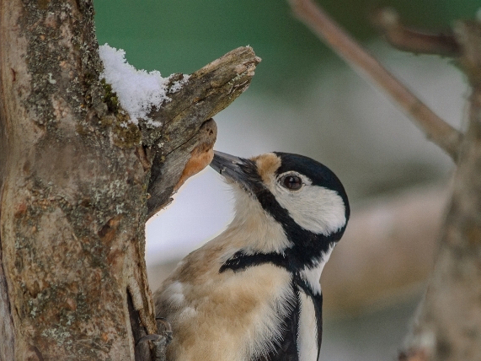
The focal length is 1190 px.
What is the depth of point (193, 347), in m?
0.52
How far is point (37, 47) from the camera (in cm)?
41.9
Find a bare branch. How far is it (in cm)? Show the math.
Position in the image: (193, 122)
Endpoints: (147, 217), (242, 46)
Span in the image = √((242 - 147)² + (217 - 46)²) = 196 px
True span ≈ 7.2 cm
Depth = focal length × true span / span in the image = 1190 × 7.2 / 196 = 43.7 cm
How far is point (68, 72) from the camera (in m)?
0.42
